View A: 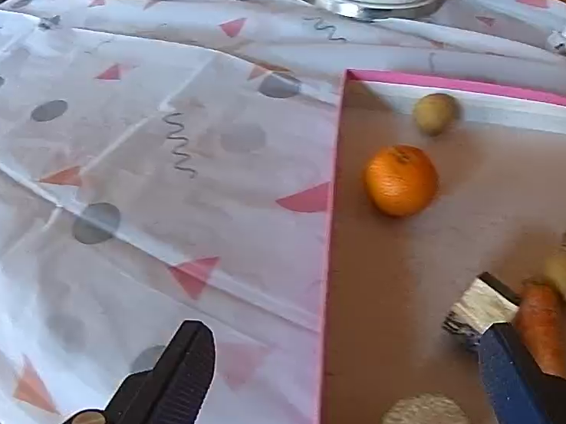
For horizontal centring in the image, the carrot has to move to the left.
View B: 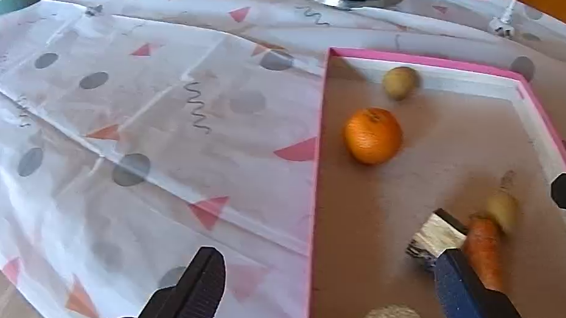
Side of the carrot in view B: right.
